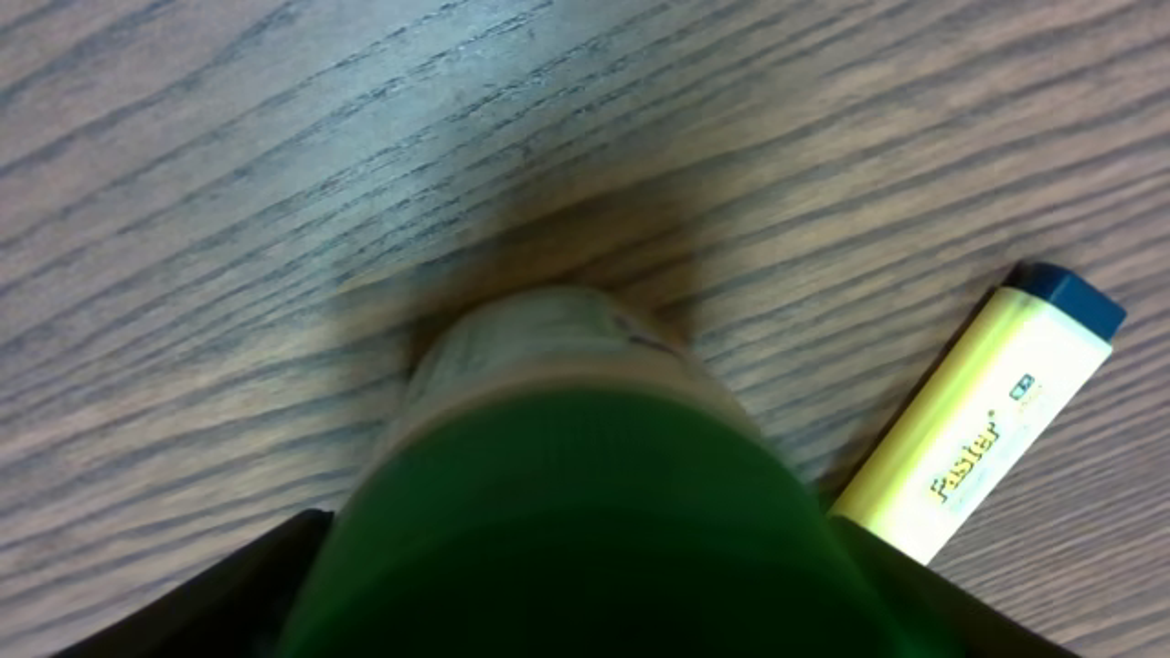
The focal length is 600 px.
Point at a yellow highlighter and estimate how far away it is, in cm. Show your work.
Pixel: (1033, 346)
Opposite edges: (932, 377), (1027, 448)
Size in pixels = sqrt((1027 - 932)**2 + (448 - 377)**2) = 119 px
Physical size ~ 2.4 cm
Depth = focal length * physical size / size in pixels = 600 * 2.4 / 119 = 12.1 cm
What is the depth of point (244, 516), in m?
0.14
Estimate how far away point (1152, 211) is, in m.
0.13
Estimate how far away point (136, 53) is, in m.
0.11
